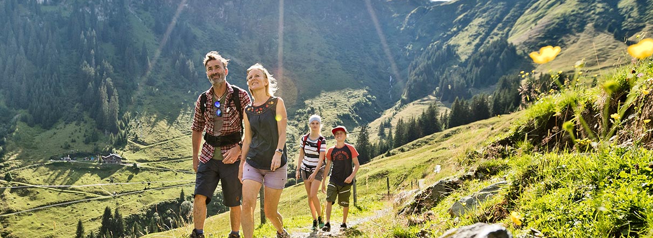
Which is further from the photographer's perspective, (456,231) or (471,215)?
(471,215)

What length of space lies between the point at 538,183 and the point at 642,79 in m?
2.17

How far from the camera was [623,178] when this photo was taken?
437 cm

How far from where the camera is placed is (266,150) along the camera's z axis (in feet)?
22.9

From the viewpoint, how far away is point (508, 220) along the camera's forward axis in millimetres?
4919

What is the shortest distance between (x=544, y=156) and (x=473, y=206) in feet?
4.21

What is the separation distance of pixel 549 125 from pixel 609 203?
464cm

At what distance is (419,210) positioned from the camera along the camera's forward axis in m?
8.87

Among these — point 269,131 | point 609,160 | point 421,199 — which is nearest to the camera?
point 609,160

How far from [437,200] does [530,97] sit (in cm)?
337

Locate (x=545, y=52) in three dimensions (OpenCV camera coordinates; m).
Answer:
(1.47, -0.44, 3.02)

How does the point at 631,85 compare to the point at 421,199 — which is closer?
the point at 631,85

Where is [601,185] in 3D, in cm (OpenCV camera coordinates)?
(266, 67, 432)

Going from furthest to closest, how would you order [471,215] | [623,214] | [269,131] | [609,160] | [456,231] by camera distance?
[269,131] > [471,215] > [609,160] > [623,214] > [456,231]

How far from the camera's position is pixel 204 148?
24.9 feet

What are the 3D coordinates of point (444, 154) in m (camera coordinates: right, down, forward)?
(14.18, 4.57, 52.26)

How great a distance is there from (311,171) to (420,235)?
5.42 m

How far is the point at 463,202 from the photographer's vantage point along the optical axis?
20.9 ft

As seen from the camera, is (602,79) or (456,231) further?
(602,79)

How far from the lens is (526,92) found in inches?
392

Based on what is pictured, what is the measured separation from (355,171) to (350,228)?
153 cm

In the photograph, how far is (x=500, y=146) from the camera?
9209 mm

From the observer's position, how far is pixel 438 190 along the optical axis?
8931 mm
